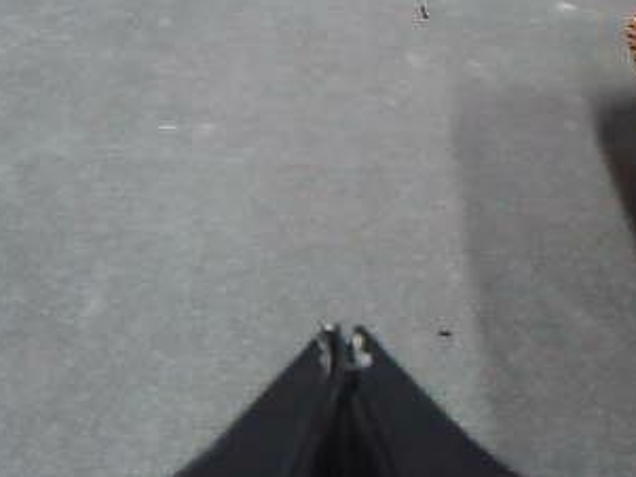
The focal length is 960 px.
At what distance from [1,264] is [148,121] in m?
0.102

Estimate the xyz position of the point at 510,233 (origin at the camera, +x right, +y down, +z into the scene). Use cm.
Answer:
(6.9, -0.2, 34.4)

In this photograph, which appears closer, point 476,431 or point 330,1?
point 476,431

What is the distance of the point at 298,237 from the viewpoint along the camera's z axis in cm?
34.2

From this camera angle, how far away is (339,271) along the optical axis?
12.86 inches

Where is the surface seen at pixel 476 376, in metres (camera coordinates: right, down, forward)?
(0.047, 0.041, 0.288)

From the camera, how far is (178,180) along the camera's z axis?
0.371 meters

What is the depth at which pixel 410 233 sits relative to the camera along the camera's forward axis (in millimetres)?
344

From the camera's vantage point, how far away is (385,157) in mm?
384

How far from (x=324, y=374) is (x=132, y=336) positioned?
19.8 cm

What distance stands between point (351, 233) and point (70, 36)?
208 millimetres

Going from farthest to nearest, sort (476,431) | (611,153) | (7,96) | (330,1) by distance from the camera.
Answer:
1. (330,1)
2. (7,96)
3. (611,153)
4. (476,431)

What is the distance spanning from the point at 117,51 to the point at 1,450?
0.240 meters

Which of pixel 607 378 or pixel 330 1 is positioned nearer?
pixel 607 378

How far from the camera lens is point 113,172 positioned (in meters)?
0.375

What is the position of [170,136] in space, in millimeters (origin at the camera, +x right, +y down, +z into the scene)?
(-61, -43, 397)

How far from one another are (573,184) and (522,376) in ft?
0.355

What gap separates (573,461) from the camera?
26.3cm

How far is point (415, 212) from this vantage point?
1.164 feet

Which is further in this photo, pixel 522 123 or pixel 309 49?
pixel 309 49

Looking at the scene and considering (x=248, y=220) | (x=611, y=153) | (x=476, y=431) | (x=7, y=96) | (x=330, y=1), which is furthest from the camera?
(x=330, y=1)

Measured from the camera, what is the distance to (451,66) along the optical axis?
0.446 meters
